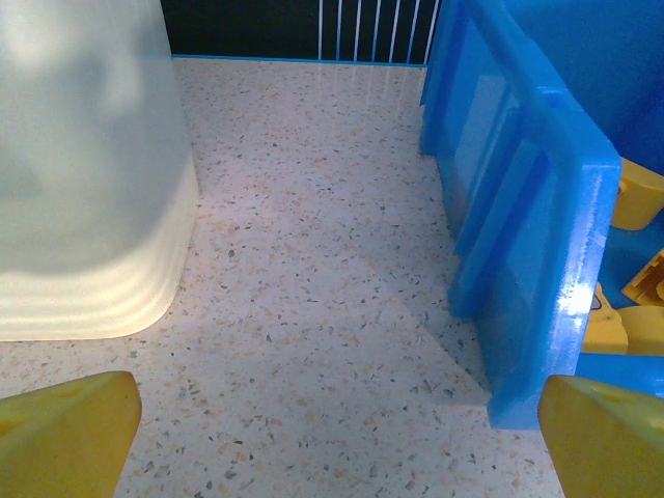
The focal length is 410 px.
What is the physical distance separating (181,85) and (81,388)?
325mm

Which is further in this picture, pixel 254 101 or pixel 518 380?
pixel 254 101

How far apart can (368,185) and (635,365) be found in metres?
0.18

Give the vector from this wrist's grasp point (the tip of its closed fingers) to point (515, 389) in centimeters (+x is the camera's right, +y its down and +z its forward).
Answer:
(5.7, 1.0, 3.4)

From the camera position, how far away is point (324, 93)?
0.35 m

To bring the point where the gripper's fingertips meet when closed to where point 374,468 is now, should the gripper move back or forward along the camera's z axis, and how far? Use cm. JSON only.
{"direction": "forward", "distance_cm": 5.9}

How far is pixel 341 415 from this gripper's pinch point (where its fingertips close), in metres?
0.08

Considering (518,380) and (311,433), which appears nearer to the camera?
(518,380)

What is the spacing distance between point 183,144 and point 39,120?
3.93 inches

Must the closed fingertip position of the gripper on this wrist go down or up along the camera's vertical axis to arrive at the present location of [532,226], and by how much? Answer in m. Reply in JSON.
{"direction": "up", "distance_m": 0.041}

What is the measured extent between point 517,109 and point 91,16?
133mm

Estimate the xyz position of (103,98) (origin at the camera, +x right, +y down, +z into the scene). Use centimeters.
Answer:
(-7.0, -4.6, 12.3)

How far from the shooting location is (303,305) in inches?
7.89

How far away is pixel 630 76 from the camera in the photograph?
0.25 m

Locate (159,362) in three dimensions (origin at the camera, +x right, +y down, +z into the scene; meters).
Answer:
(-0.076, 0.050, 0.177)

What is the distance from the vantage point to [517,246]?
0.14 m

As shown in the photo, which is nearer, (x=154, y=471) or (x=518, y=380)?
(x=518, y=380)

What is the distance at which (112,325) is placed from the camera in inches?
6.94

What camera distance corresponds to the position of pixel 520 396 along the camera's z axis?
125mm

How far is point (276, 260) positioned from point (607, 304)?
155mm

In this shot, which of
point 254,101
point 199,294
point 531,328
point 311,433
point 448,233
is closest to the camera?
point 531,328

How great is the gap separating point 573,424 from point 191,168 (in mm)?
210

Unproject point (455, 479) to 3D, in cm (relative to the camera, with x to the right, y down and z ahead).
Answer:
(4.7, 8.7, 15.1)

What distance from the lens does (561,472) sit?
0.09m

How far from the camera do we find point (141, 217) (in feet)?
0.52

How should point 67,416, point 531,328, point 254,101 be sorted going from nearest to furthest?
point 67,416 → point 531,328 → point 254,101

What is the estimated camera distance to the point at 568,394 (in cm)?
8.2
